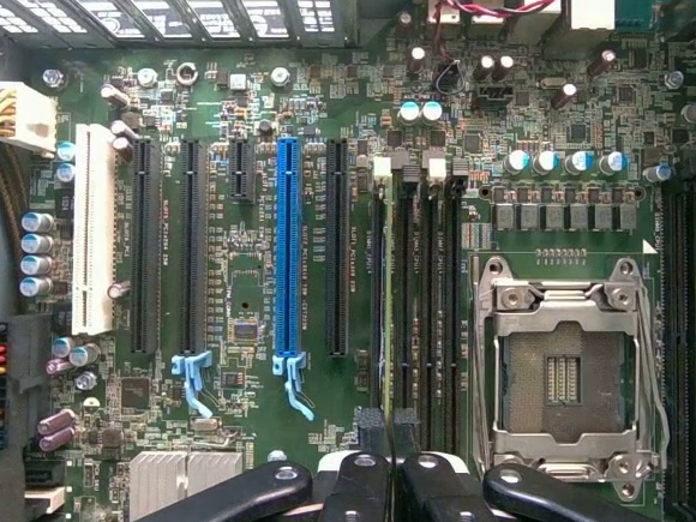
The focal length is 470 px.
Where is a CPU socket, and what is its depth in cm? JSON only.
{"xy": [568, 403], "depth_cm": 19.8}
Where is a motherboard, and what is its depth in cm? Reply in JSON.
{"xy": [300, 223], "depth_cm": 20.3}
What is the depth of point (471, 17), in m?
0.192
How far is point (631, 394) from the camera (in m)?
0.199
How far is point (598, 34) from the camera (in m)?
0.180
